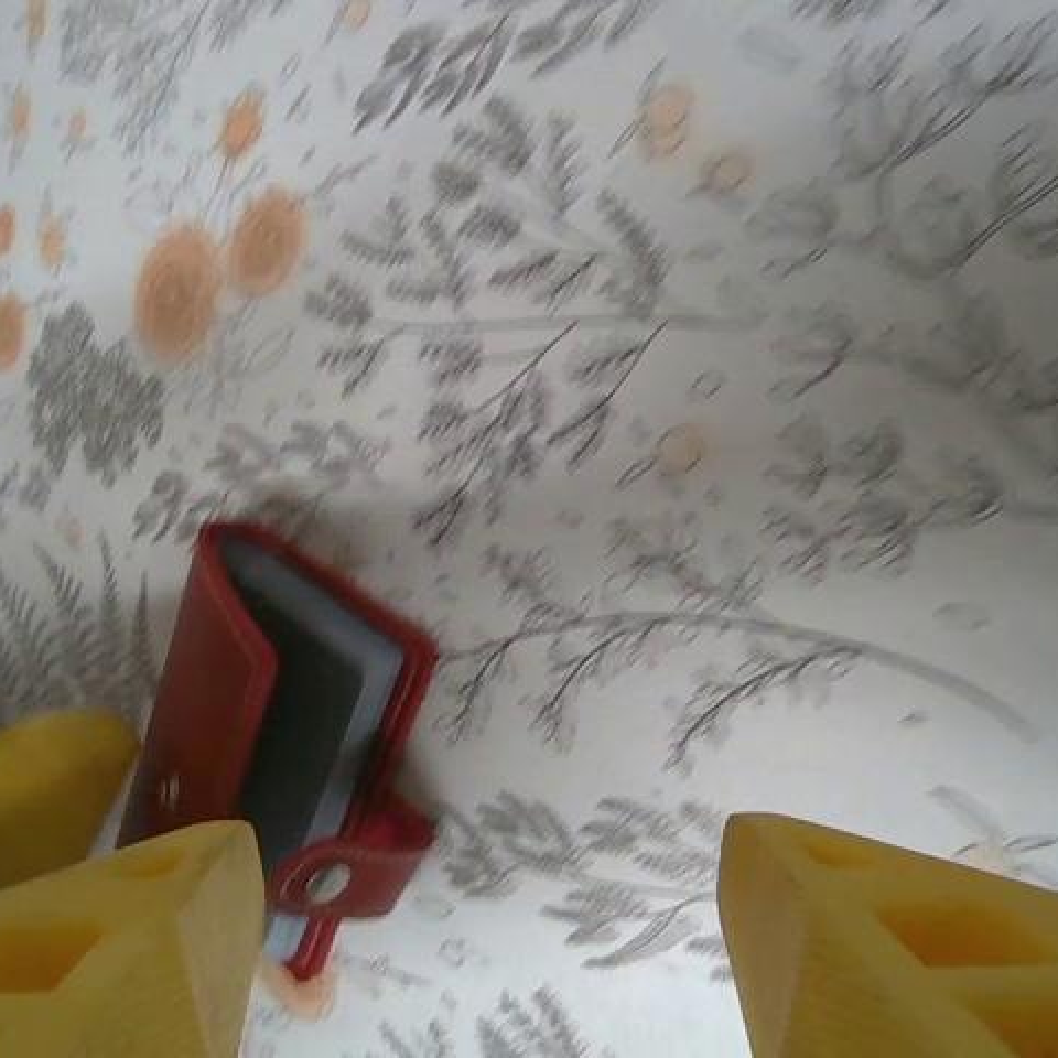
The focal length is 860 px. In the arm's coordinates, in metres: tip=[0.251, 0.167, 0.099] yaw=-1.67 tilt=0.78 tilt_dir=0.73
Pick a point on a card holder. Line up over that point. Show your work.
Card holder: pixel (281, 717)
Spot straight below the gripper: (754, 734)
Offset right in the picture ~ -0.097 m
Offset up in the picture ~ 0.000 m
Picture right, in the arm's axes = (cos(yaw), sin(yaw)) = (cos(-1.67), sin(-1.67)) = (-0.099, -0.995)
Picture up, in the arm's axes = (-sin(yaw), cos(yaw)) = (0.995, -0.099)
Move = offset right * picture right + offset up * picture up = -0.097 * (-0.099, -0.995) + 0.000 * (0.995, -0.099) = (0.010, 0.097) m
Target = tip + move = (0.251, 0.167) + (0.010, 0.097) = (0.261, 0.264) m
Length of the move = sqrt(0.010**2 + 0.097**2) = 0.098 m
Lined up to begin with (within 0.02 m)? 0.098 >= 0.02, so no
